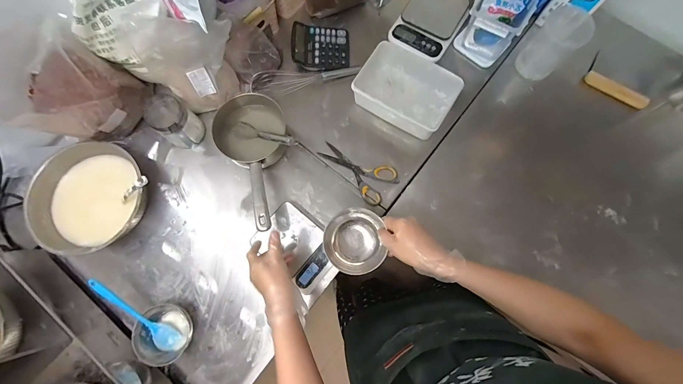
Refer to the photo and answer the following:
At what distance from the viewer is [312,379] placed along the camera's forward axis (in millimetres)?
414

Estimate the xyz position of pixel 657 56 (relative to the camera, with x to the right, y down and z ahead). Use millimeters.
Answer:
(792, -340, 733)

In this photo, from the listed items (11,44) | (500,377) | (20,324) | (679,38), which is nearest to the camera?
(500,377)

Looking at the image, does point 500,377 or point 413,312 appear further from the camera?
point 413,312

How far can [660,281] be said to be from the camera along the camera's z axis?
63.6 cm

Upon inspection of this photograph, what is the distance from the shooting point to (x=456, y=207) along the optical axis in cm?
67.0

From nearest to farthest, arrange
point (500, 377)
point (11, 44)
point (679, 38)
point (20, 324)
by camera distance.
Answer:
1. point (500, 377)
2. point (11, 44)
3. point (20, 324)
4. point (679, 38)

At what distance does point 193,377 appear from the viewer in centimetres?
61.5

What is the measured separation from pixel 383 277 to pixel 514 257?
58.2 centimetres

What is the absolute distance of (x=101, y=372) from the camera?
52.5cm

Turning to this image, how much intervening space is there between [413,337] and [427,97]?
1.778ft

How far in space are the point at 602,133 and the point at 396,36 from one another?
1.949 feet

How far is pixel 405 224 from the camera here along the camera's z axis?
0.481 metres

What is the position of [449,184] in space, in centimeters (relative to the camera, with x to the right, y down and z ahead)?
(25.2, -1.7, 68.2)

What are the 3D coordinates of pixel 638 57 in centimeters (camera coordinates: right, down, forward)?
(77.9, -35.3, 76.5)

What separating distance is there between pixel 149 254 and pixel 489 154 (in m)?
0.820

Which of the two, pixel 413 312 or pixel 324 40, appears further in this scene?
pixel 324 40

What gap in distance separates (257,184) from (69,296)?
1.690ft

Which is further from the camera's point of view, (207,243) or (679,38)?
(679,38)

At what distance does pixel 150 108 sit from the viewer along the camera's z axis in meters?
0.621

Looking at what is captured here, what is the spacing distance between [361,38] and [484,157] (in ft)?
1.534

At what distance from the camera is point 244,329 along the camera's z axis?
622mm

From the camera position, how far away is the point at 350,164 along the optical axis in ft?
2.252
